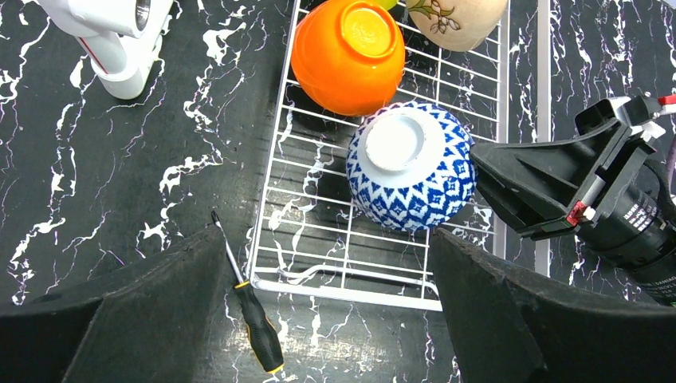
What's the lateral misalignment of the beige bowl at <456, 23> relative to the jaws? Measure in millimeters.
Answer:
right: 133
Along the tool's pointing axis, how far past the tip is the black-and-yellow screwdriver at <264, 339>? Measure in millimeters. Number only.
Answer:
14
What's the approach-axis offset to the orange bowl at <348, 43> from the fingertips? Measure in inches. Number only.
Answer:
7.9
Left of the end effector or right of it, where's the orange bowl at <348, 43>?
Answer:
right
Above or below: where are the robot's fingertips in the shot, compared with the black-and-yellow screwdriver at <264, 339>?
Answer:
above
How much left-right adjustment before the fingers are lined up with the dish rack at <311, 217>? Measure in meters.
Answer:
left: 0.019
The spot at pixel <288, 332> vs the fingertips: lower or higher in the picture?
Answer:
lower
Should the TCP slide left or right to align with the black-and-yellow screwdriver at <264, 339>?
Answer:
left
